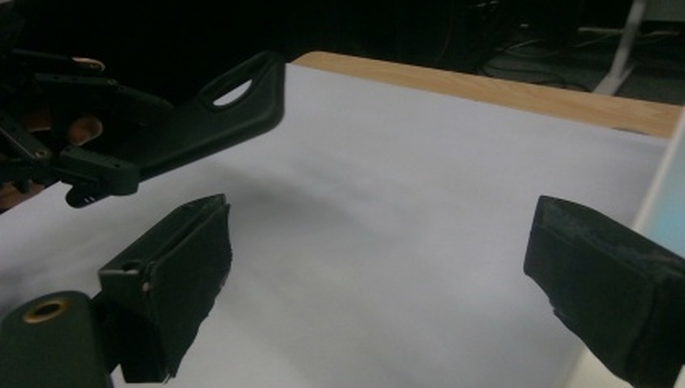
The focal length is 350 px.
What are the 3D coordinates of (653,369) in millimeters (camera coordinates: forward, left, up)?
(64, -57, -32)

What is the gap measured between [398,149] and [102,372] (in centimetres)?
35.4

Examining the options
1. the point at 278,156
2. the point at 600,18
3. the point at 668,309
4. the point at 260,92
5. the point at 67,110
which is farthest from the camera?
the point at 600,18

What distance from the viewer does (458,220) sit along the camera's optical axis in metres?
0.29

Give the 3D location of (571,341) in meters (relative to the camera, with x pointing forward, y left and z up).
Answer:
(0.211, -0.139, -0.090)

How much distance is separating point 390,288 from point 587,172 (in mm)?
204

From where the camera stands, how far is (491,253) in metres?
0.27

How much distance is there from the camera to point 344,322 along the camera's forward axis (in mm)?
249

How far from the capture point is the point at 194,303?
7.6 cm

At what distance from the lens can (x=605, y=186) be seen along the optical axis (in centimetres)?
28.9

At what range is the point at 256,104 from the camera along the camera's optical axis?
0.21 metres

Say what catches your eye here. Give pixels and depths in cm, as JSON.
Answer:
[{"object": "case", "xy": [205, 113], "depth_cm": 22.9}]

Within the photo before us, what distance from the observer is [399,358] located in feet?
0.73

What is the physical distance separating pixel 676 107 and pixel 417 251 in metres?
0.34

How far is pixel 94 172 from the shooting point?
204 millimetres

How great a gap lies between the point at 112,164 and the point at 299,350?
16.9cm

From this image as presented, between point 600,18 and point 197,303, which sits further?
point 600,18

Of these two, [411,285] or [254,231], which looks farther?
[254,231]
